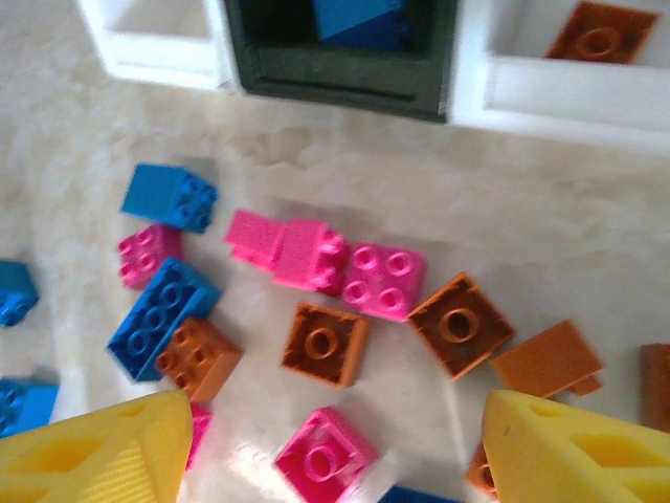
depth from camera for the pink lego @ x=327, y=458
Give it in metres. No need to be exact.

0.17

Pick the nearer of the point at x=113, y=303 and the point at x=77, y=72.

point at x=113, y=303

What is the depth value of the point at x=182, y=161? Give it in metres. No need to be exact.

0.28

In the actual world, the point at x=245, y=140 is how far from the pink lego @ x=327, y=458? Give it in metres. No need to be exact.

0.19

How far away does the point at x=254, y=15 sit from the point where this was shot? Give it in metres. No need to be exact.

0.21

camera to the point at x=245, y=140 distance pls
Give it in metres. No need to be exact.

0.26

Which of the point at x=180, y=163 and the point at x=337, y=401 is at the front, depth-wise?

point at x=337, y=401

